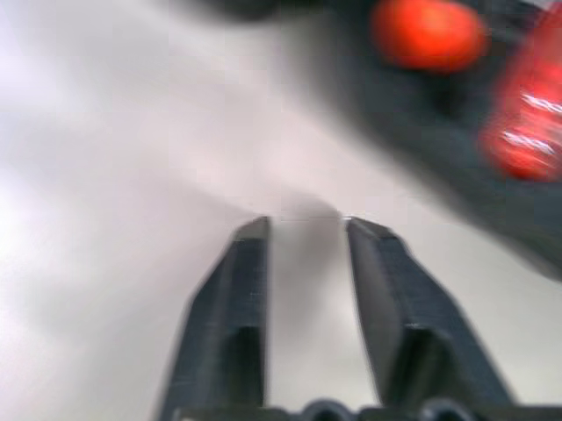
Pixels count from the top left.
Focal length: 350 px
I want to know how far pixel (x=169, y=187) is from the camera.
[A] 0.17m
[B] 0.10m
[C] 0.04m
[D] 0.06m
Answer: [B] 0.10m
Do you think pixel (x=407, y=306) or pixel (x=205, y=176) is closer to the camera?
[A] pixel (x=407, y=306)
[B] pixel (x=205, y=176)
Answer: [A] pixel (x=407, y=306)
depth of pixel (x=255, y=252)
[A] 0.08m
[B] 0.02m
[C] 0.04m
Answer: [A] 0.08m
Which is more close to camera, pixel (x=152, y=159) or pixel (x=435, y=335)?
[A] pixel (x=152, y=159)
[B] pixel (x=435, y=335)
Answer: [B] pixel (x=435, y=335)
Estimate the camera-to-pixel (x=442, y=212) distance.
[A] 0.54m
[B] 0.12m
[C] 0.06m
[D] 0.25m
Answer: [B] 0.12m
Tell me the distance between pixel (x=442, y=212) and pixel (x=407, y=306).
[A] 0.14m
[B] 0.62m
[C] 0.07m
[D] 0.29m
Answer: [C] 0.07m
